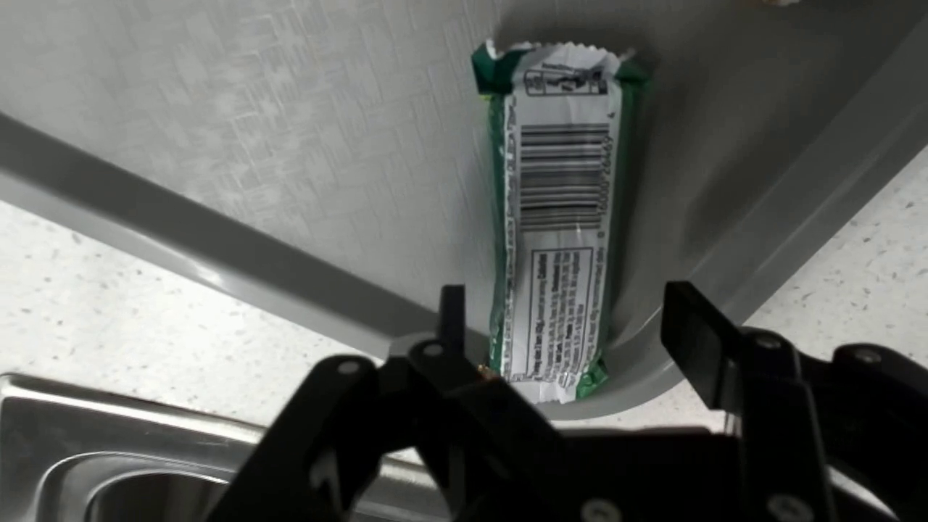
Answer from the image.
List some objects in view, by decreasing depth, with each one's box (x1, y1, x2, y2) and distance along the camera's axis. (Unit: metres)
- stainless steel sink: [0, 375, 450, 522], 0.245 m
- gray plastic tray: [0, 0, 928, 419], 0.175 m
- green snack bar: [472, 41, 647, 403], 0.152 m

